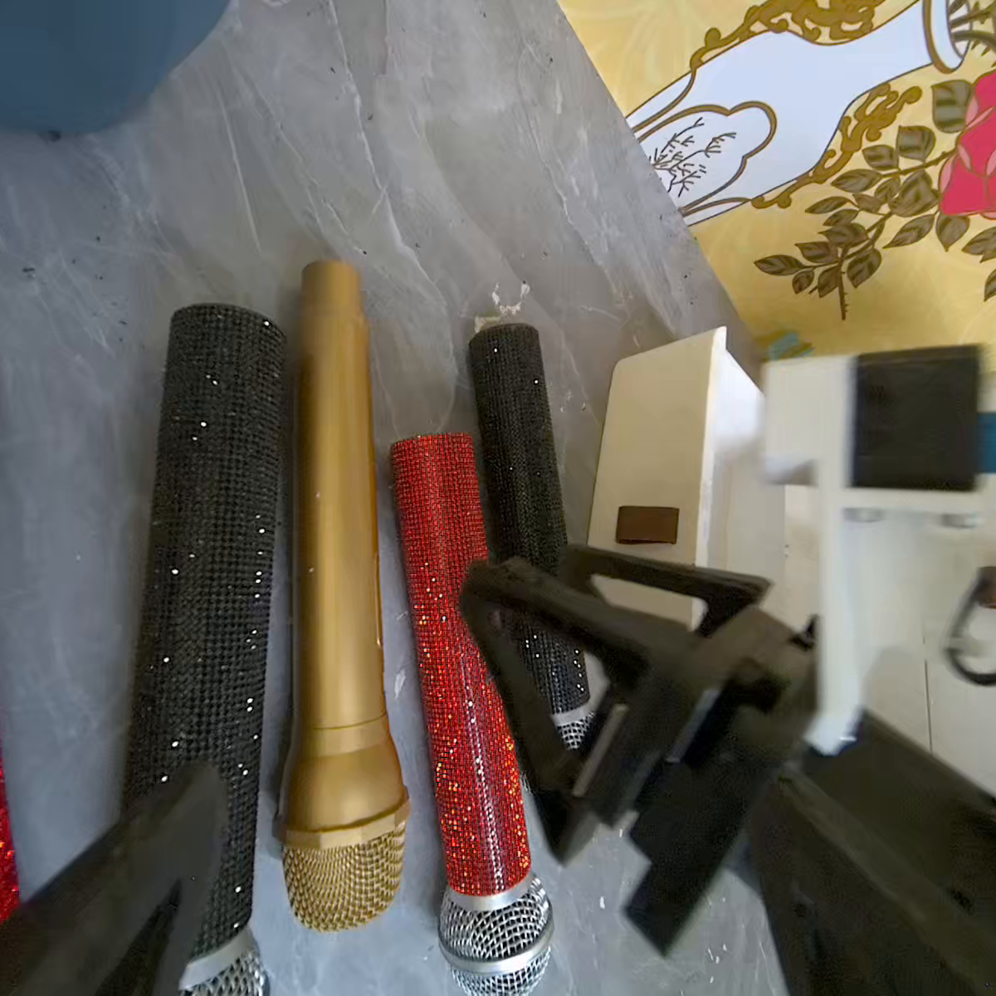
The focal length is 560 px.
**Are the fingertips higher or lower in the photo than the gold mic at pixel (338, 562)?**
lower

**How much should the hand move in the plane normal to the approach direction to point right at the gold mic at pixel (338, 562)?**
left: 2.1 in; down: 1.4 in

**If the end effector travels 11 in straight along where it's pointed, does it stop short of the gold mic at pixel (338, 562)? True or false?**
false

